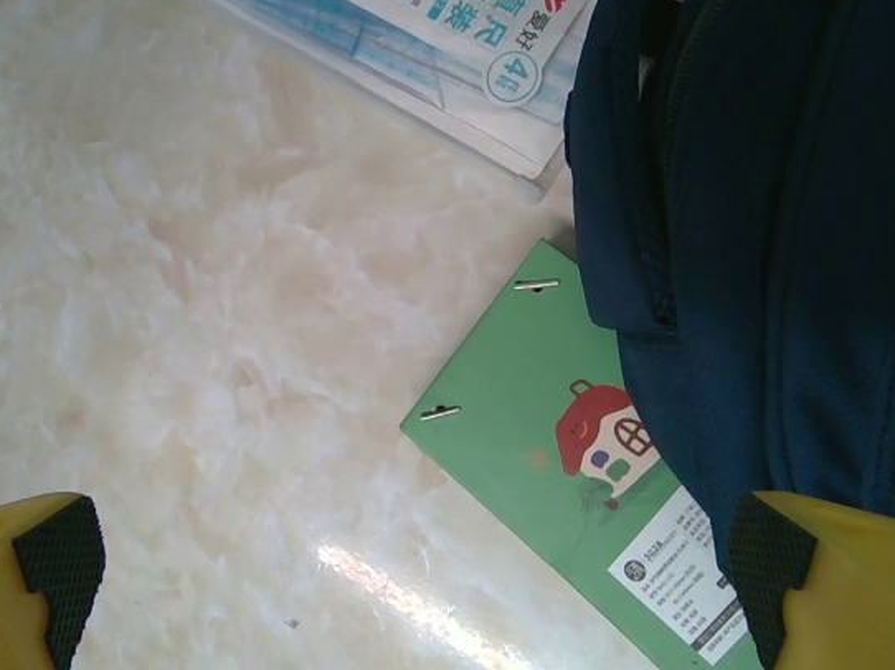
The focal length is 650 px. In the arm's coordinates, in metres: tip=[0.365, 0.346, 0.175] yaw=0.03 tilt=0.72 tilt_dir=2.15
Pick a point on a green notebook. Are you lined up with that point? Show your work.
Green notebook: pixel (578, 490)
Where the gripper would land if lowered vertically: (589, 438)
Gap right in the picture ≈ -0.005 m
Gap up in the picture ≈ -0.019 m
Picture right, in the arm's axes = (cos(yaw), sin(yaw)) = (cos(0.03), sin(0.03)) = (1.000, 0.030)
Picture up, in the arm's axes = (-sin(yaw), cos(yaw)) = (-0.030, 1.000)
Move = gap right * picture right + gap up * picture up = -0.005 * (1.000, 0.030) + (-0.019) * (-0.030, 1.000) = (-0.004, -0.019) m
New position = tip + move = (0.365, 0.346) + (-0.004, -0.019) = (0.361, 0.327) m
Length of the move = sqrt((-0.004)^2 + (-0.019)^2) = 0.019 m
Lined up (within 0.02 m)? 0.019 < 0.02, so yes
